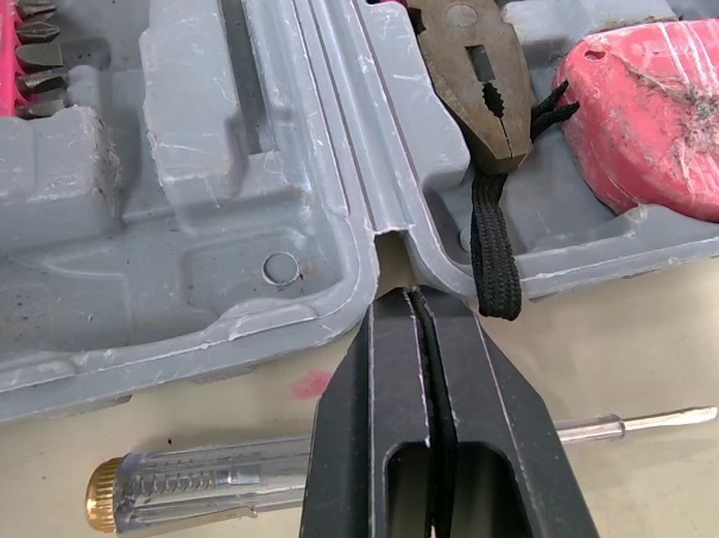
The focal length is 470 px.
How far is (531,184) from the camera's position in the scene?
0.380 feet

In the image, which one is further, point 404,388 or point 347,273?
point 347,273

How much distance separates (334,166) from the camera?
9.8cm

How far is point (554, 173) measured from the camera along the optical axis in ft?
0.39

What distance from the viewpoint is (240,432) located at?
3.83 inches

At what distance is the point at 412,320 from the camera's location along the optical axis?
0.276 feet

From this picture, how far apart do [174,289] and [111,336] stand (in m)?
0.02

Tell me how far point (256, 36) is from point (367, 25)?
0.092 feet

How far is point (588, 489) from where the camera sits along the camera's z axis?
0.10 m

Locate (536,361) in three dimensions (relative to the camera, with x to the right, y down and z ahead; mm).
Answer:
(41, 22, 108)

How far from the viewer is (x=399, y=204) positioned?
9.9 centimetres

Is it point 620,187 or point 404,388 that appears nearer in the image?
point 404,388

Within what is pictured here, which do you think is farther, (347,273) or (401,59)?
(401,59)

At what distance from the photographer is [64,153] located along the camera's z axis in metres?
0.10

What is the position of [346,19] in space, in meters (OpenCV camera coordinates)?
(-0.003, -0.062, 0.116)

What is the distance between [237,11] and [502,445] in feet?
0.40

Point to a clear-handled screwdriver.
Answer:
[212, 486]

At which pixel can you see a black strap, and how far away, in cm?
[496,252], 9.2 cm

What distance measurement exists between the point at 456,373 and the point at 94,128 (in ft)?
0.30
